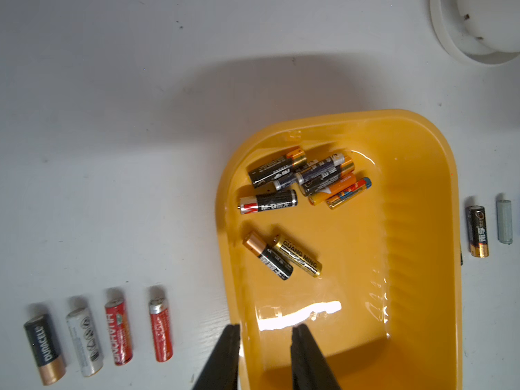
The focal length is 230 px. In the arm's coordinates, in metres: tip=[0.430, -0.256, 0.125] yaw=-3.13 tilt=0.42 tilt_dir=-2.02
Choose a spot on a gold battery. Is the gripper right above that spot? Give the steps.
Gold battery: pixel (285, 247)
Spot straight below the gripper: (244, 253)
Error right in the image ≈ 0.035 m
Error up in the image ≈ 0.006 m
Image right, in the arm's axes = (cos(yaw), sin(yaw)) = (cos(-3.13), sin(-3.13)) = (-1.000, -0.012)
Image up, in the arm's axes = (-sin(yaw), cos(yaw)) = (0.012, -1.000)
Move = error right * image right + error up * image up = 0.035 * (-1.000, -0.012) + 0.006 * (0.012, -1.000) = (-0.035, -0.006) m
New position = tip + move = (0.430, -0.256) + (-0.035, -0.006) = (0.395, -0.262) m
Length of the move = sqrt((-0.035)^2 + (-0.006)^2) = 0.036 m
Lined up (within 0.02 m)? 0.036 >= 0.02, so no
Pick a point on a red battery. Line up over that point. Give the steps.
Red battery: pixel (115, 306)
Spot straight below the gripper: (244, 253)
Error right in the image ≈ -0.100 m
Error up in the image ≈ -0.032 m
Image right, in the arm's axes = (cos(yaw), sin(yaw)) = (cos(-3.13), sin(-3.13)) = (-1.000, -0.012)
Image up, in the arm's axes = (-sin(yaw), cos(yaw)) = (0.012, -1.000)
Move = error right * image right + error up * image up = -0.100 * (-1.000, -0.012) + (-0.032) * (0.012, -1.000) = (0.100, 0.033) m
New position = tip + move = (0.430, -0.256) + (0.100, 0.033) = (0.530, -0.223) m
Length of the move = sqrt(0.100^2 + 0.033^2) = 0.105 m
Lined up to begin with (within 0.02 m)? 0.105 >= 0.02, so no
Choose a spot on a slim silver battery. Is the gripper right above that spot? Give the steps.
Slim silver battery: pixel (79, 319)
Spot straight below the gripper: (244, 253)
Error right in the image ≈ -0.126 m
Error up in the image ≈ -0.040 m
Image right, in the arm's axes = (cos(yaw), sin(yaw)) = (cos(-3.13), sin(-3.13)) = (-1.000, -0.012)
Image up, in the arm's axes = (-sin(yaw), cos(yaw)) = (0.012, -1.000)
Move = error right * image right + error up * image up = -0.126 * (-1.000, -0.012) + (-0.040) * (0.012, -1.000) = (0.126, 0.042) m
New position = tip + move = (0.430, -0.256) + (0.126, 0.042) = (0.556, -0.214) m
Length of the move = sqrt(0.126^2 + 0.042^2) = 0.133 m
Lined up (within 0.02 m)? 0.133 >= 0.02, so no
